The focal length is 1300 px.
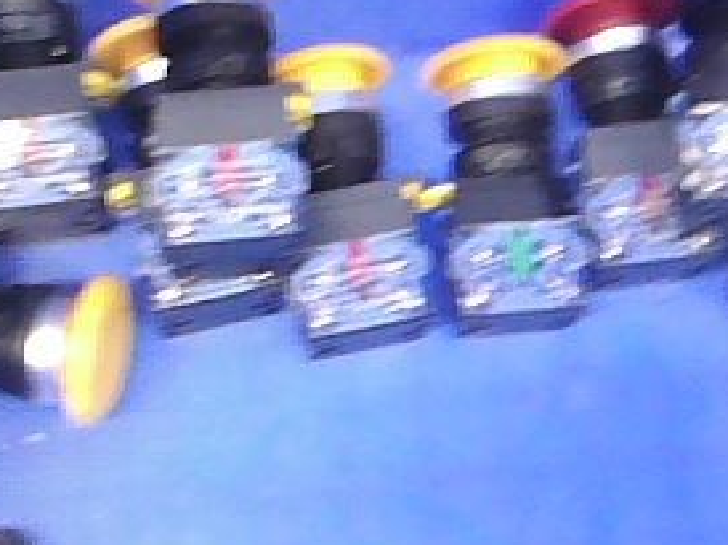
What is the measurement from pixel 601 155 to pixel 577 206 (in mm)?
15

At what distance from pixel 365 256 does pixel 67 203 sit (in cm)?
7.6

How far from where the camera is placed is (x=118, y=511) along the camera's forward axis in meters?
0.33

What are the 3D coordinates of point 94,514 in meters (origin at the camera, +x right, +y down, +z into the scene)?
(-0.069, 0.062, 0.334)

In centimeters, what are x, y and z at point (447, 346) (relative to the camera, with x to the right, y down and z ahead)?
(2.3, 2.0, 35.1)

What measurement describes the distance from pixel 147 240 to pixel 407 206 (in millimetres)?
67

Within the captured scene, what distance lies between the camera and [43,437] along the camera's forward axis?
339 mm

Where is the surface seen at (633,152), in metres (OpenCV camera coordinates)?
(0.071, -0.031, 0.340)

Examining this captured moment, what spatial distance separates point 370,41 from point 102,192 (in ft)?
0.30

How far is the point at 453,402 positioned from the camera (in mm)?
346

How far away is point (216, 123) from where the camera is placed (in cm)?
30.7

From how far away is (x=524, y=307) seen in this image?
13.05 inches

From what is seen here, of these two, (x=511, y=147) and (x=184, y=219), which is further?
(x=511, y=147)

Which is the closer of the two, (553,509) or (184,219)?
(184,219)

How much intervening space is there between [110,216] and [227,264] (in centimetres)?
4.8

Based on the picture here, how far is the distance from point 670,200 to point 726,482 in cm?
7.6

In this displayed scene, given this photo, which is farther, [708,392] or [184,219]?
[708,392]

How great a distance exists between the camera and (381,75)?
351 mm

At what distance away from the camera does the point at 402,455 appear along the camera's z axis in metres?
0.34

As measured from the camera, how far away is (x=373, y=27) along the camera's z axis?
37.9 cm

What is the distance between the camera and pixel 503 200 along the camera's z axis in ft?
1.10
